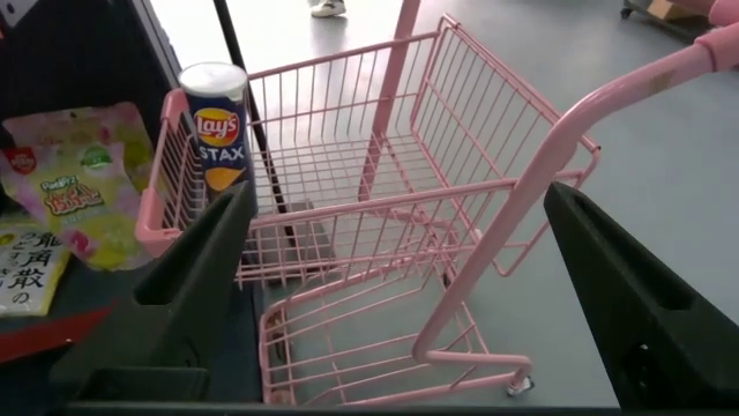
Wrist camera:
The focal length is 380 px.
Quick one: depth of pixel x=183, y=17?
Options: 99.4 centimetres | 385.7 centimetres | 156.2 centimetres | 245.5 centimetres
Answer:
245.5 centimetres
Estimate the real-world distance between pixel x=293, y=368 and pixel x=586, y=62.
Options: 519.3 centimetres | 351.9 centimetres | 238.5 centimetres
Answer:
238.5 centimetres
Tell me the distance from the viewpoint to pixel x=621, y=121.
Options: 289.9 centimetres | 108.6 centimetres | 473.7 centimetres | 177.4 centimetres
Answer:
177.4 centimetres
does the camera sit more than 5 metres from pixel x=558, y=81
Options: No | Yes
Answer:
No
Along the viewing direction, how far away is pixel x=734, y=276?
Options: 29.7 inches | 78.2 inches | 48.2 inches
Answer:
48.2 inches
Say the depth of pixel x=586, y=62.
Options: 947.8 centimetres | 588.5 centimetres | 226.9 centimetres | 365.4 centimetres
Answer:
226.9 centimetres
